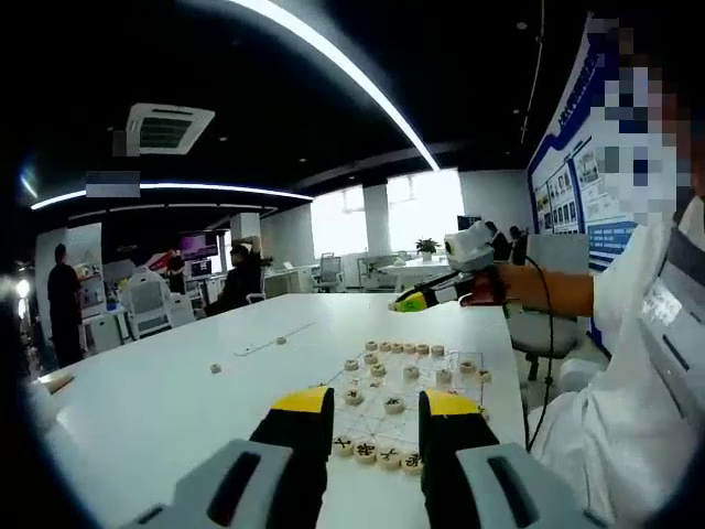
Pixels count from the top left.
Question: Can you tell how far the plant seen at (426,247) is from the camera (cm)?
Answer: around 335.4 cm

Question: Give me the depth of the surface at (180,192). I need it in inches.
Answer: around 132.9 in

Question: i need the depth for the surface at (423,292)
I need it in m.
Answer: around 0.362 m

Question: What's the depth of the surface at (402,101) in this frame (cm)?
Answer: around 226.8 cm

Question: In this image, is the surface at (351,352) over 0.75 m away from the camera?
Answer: no

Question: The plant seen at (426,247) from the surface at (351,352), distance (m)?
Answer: around 3.078 m

